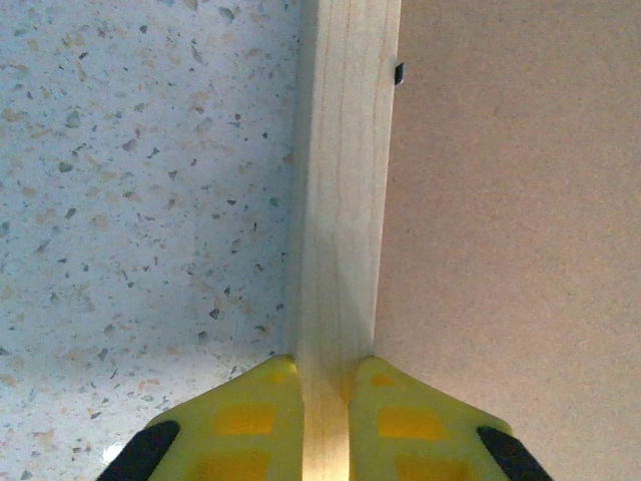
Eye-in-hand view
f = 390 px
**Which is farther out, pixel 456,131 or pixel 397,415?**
Pixel 456,131

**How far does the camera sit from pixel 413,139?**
11 centimeters

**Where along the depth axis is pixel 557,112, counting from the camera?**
12 centimeters

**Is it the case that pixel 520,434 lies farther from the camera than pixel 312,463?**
Yes

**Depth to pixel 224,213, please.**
10 centimeters

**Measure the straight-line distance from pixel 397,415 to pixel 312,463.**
5 centimeters

